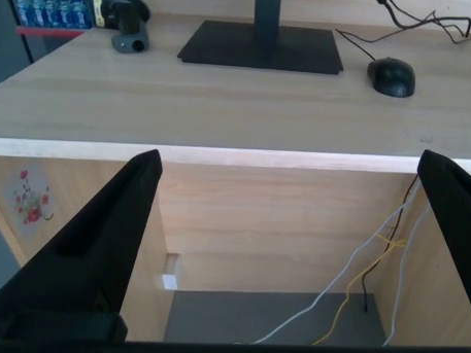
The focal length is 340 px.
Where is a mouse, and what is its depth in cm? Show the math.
Position in the image: (390, 71)
Edges: (369, 77), (414, 77)
Apparent size = 414 - 369 = 45 px
Real size ≈ 5.4 cm
Distance from the camera = focal length × real size / apparent size = 340 × 5.4 / 45 = 40.8 cm
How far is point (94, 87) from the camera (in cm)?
35.9
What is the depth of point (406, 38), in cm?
63.2
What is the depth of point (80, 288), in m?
0.073
